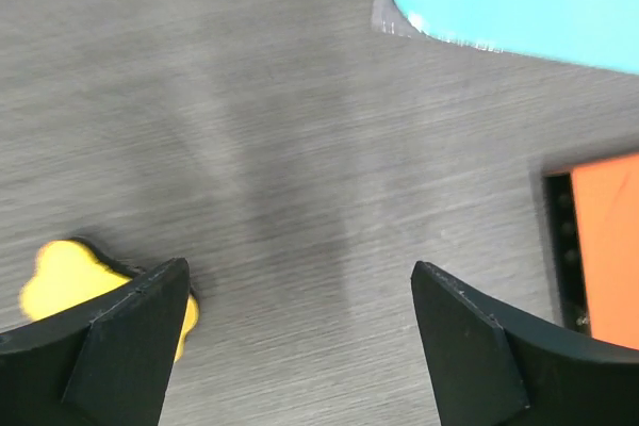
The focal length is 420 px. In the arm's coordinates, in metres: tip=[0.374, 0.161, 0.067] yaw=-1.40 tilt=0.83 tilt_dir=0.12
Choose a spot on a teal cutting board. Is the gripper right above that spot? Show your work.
Teal cutting board: at (518, 11)
Going straight down, the gripper lands at: (294, 253)
Offset right in the picture: about 0.110 m
Offset up in the picture: about 0.119 m
Picture right, in the arm's axes = (cos(yaw), sin(yaw)) = (cos(-1.40), sin(-1.40)) = (0.170, -0.985)
Picture up, in the arm's axes = (-sin(yaw), cos(yaw)) = (0.985, 0.170)
Move = offset right * picture right + offset up * picture up = 0.110 * (0.170, -0.985) + 0.119 * (0.985, 0.170) = (0.136, -0.088) m
Goal = tip + move = (0.374, 0.161) + (0.136, -0.088) = (0.510, 0.073) m
Length of the move = sqrt(0.136^2 + (-0.088)^2) = 0.162 m
Lined up (within 0.02 m)? 0.162 >= 0.02, so no
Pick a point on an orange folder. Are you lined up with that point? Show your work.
Orange folder: at (613, 248)
Going straight down, the gripper lands at: (294, 253)
Offset right in the picture: about 0.157 m
Offset up in the picture: about 0.003 m
Picture right, in the arm's axes = (cos(yaw), sin(yaw)) = (cos(-1.40), sin(-1.40)) = (0.170, -0.985)
Picture up, in the arm's axes = (-sin(yaw), cos(yaw)) = (0.985, 0.170)
Move = offset right * picture right + offset up * picture up = 0.157 * (0.170, -0.985) + 0.003 * (0.985, 0.170) = (0.030, -0.154) m
Goal = tip + move = (0.374, 0.161) + (0.030, -0.154) = (0.404, 0.007) m
Length of the move = sqrt(0.030^2 + (-0.154)^2) = 0.157 m
Lined up (within 0.02 m)? 0.157 >= 0.02, so no
